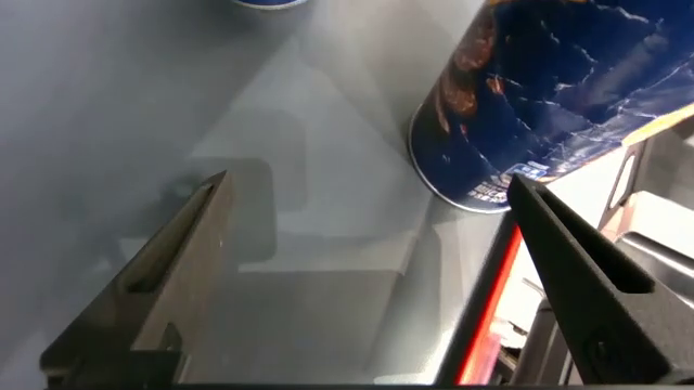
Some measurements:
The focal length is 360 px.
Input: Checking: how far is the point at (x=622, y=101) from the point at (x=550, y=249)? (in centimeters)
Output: 4 cm
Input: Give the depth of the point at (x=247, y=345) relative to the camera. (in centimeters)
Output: 13 cm
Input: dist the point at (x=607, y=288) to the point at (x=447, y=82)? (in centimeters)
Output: 8 cm
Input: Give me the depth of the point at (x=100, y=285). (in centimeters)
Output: 13 cm
